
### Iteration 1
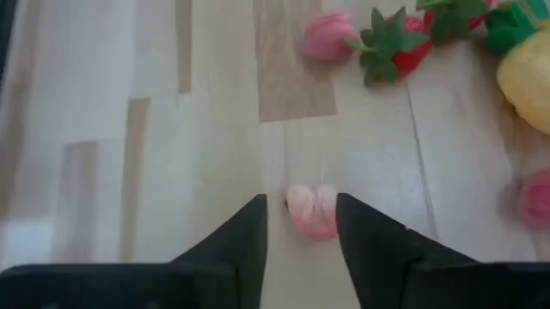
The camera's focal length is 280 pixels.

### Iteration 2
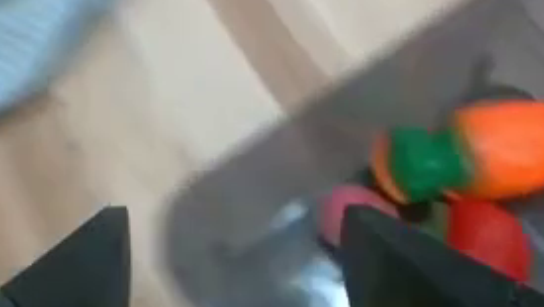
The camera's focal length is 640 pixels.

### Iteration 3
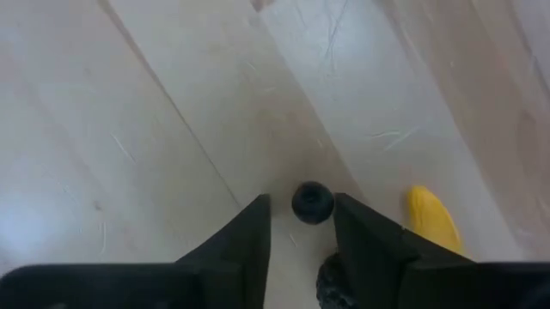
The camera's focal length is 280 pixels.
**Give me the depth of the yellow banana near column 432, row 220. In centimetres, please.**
10

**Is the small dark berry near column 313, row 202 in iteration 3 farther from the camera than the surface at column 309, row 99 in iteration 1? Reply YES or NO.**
NO.

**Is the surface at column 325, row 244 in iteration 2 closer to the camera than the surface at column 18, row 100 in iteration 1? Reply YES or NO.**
NO.

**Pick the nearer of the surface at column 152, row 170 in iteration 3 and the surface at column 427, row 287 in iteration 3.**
surface at column 427, row 287 in iteration 3

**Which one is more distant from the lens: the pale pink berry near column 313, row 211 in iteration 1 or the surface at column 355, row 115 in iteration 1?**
surface at column 355, row 115 in iteration 1

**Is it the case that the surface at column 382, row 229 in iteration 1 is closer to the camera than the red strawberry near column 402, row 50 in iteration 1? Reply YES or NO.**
YES.

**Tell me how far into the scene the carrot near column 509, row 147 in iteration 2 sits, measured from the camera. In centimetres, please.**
26

